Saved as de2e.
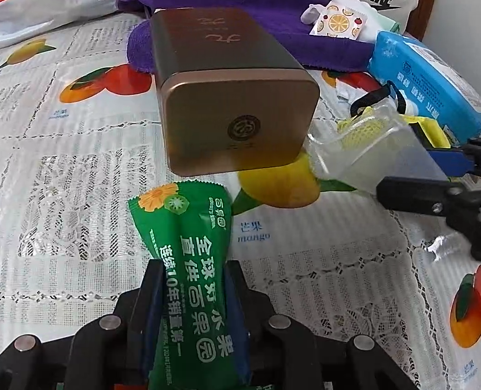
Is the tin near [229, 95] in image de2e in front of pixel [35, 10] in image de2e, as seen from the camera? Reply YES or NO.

YES

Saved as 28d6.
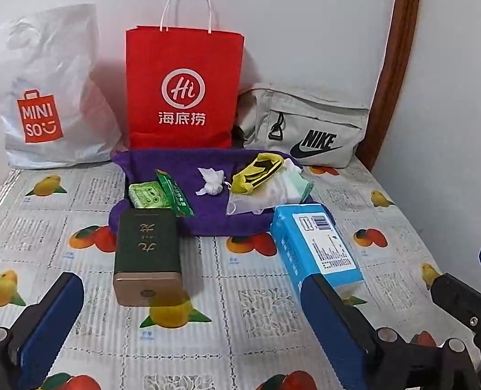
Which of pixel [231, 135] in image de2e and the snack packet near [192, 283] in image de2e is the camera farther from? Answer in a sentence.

It's pixel [231, 135] in image de2e.

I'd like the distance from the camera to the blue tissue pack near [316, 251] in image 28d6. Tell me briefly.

Somewhere near 380 millimeters.

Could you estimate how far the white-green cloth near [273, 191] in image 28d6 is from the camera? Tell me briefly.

Roughly 488 millimeters.

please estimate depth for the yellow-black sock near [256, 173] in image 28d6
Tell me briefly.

Somewhere near 507 millimeters.

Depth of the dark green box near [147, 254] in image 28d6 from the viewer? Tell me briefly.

314 millimeters from the camera.

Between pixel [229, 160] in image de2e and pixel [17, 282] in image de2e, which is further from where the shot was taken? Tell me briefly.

Pixel [229, 160] in image de2e, by depth.

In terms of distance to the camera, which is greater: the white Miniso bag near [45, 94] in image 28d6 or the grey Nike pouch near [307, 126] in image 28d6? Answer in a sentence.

The grey Nike pouch is farther.

